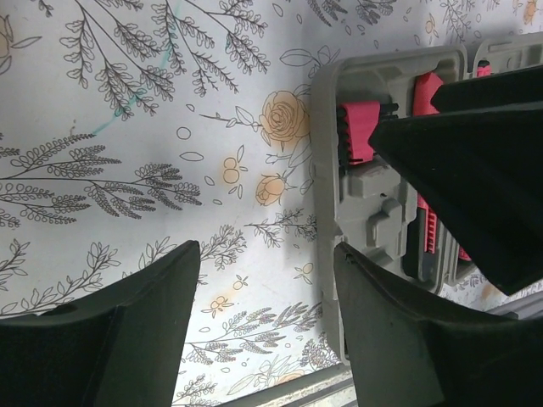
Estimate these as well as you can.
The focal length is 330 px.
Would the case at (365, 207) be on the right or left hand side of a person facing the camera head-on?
Left
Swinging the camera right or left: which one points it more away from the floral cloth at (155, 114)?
Right
